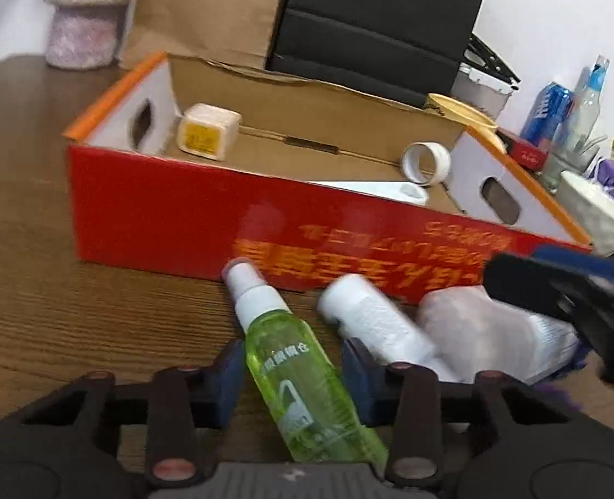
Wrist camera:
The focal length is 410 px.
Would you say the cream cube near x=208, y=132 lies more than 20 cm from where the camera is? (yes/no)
yes
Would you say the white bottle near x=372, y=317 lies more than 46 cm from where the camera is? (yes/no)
no
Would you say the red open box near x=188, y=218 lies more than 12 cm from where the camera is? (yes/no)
yes
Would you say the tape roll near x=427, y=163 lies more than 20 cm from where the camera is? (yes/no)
yes
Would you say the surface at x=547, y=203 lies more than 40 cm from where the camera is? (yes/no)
no
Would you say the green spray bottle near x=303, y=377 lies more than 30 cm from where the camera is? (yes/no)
no
